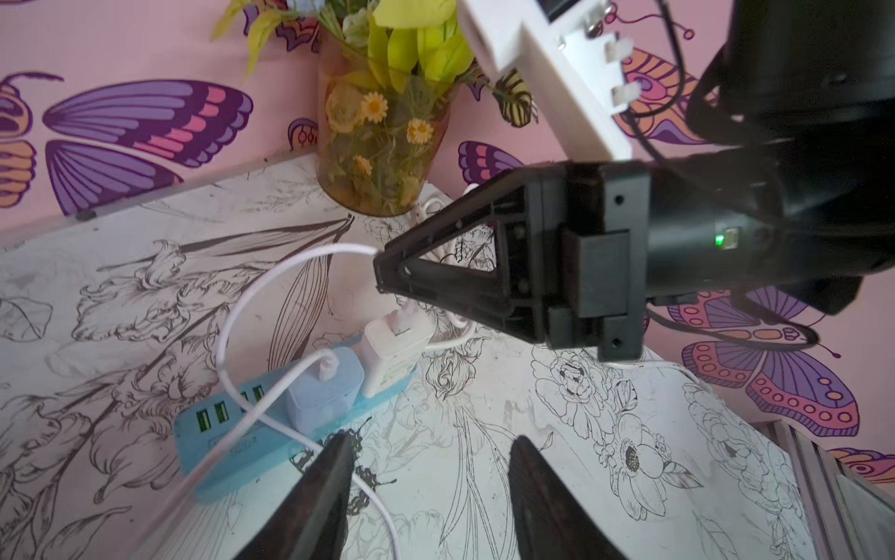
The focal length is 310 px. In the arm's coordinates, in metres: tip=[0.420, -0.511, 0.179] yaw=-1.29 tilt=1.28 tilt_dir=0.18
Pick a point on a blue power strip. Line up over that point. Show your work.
Blue power strip: pixel (244, 461)
Where the gripper would land: (350, 540)
Gap right in the image ≈ -0.072 m
Gap up in the image ≈ 0.027 m
Image right, in the arm's axes = (cos(yaw), sin(yaw)) = (cos(-1.29), sin(-1.29)) = (0.277, -0.961)
Image up, in the arm's axes = (-sin(yaw), cos(yaw)) = (0.961, 0.277)
Move = gap right × image right + gap up × image up = -0.072 × (0.277, -0.961) + 0.027 × (0.961, 0.277) = (0.006, 0.077) m
Goal = tip + move = (0.420, -0.511) + (0.006, 0.077) = (0.426, -0.434) m
Length of the move = √(0.006² + 0.077²) = 0.077 m
Lined up before moving (within 0.02 m)? 0.077 ≥ 0.02, so no
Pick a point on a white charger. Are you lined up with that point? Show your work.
White charger: pixel (392, 347)
Where the gripper would land: (350, 540)
Gap right in the image ≈ -0.003 m
Gap up in the image ≈ 0.078 m
Image right, in the arm's axes = (cos(yaw), sin(yaw)) = (cos(-1.29), sin(-1.29)) = (0.277, -0.961)
Image up, in the arm's axes = (-sin(yaw), cos(yaw)) = (0.961, 0.277)
Move = gap right × image right + gap up × image up = -0.003 × (0.277, -0.961) + 0.078 × (0.961, 0.277) = (0.074, 0.024) m
Goal = tip + move = (0.420, -0.511) + (0.074, 0.024) = (0.494, -0.487) m
Length of the move = √(0.074² + 0.024²) = 0.078 m
Lined up (within 0.02 m)? 0.078 ≥ 0.02, so no
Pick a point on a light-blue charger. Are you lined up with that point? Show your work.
Light-blue charger: pixel (322, 392)
Where the gripper would land: (350, 540)
Gap right in the image ≈ -0.038 m
Gap up in the image ≈ 0.053 m
Image right, in the arm's axes = (cos(yaw), sin(yaw)) = (cos(-1.29), sin(-1.29)) = (0.277, -0.961)
Image up, in the arm's axes = (-sin(yaw), cos(yaw)) = (0.961, 0.277)
Move = gap right × image right + gap up × image up = -0.038 × (0.277, -0.961) + 0.053 × (0.961, 0.277) = (0.040, 0.051) m
Goal = tip + move = (0.420, -0.511) + (0.040, 0.051) = (0.460, -0.460) m
Length of the move = √(0.040² + 0.051²) = 0.065 m
Lined up (within 0.02 m)? 0.065 ≥ 0.02, so no
